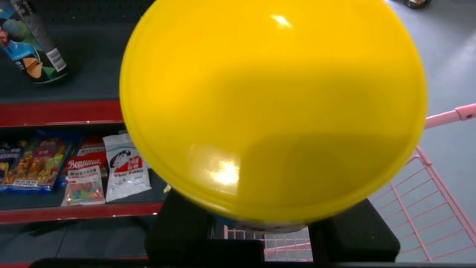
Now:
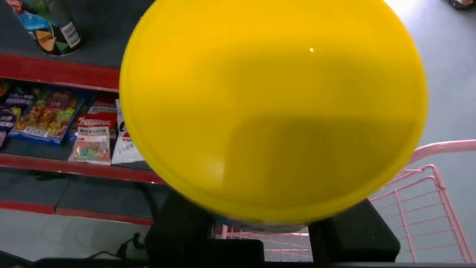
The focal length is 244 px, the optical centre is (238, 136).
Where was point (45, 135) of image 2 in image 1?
[35, 185]
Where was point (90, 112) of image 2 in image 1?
[79, 154]
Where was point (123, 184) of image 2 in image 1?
[121, 224]
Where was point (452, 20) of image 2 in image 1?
[410, 18]
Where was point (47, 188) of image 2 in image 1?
[43, 242]
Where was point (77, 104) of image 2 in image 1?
[65, 149]
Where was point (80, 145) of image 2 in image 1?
[72, 188]
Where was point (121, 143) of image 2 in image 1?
[113, 179]
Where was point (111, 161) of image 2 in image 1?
[105, 199]
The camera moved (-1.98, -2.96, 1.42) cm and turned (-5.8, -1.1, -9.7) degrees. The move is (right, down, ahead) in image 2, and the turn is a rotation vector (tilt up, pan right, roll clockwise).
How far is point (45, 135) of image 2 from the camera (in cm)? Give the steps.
Same point in image 1: (35, 185)
Lens distortion: small
With the camera's turn undone = (35, 185) rotated by (5.8, 1.1, 9.7) degrees = (41, 126)
Parallax in y = 126 - 135 = -9 px, too small to triangulate
Estimated depth ≈ 73.0 cm
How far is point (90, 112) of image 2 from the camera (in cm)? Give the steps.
Same point in image 1: (79, 154)
Lens distortion: small
With the camera's turn undone = (79, 154) rotated by (5.8, 1.1, 9.7) degrees = (86, 103)
Parallax in y = 103 - 112 = -9 px, too small to triangulate
Estimated depth ≈ 79.9 cm
